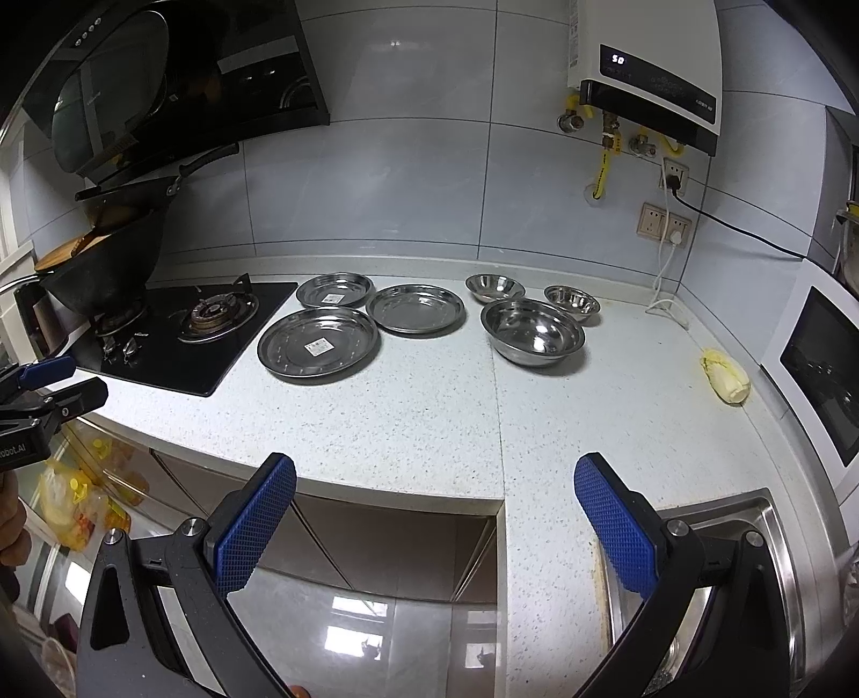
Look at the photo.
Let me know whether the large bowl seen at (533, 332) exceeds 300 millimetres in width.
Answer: No
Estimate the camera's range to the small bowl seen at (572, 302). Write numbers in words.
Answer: Six hundred twenty millimetres
